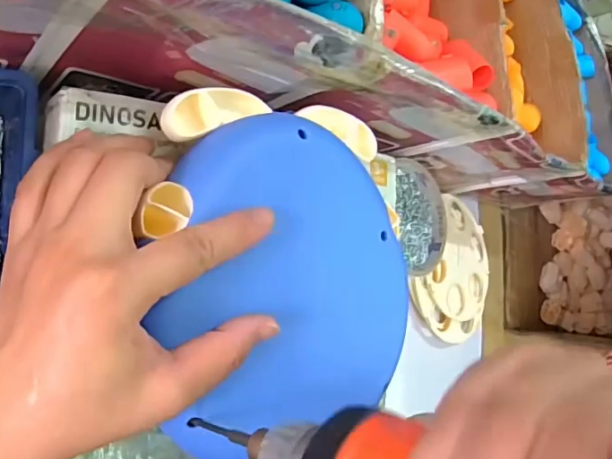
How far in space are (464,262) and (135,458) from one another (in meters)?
0.376

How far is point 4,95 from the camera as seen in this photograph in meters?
0.223

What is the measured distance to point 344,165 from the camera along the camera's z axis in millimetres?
259

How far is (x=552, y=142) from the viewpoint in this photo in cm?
42.7

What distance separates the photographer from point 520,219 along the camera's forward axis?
63.0 centimetres

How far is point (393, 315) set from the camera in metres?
0.274

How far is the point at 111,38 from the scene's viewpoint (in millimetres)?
209

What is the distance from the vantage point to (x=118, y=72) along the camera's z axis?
238 mm

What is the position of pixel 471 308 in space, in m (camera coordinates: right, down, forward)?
(0.159, 0.067, 0.507)

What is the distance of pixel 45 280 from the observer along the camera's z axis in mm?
165

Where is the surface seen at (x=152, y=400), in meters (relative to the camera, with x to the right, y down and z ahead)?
(-0.051, 0.057, 0.174)

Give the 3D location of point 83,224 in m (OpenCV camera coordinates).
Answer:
(-0.072, -0.003, 0.171)

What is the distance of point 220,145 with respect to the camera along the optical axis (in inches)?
8.84
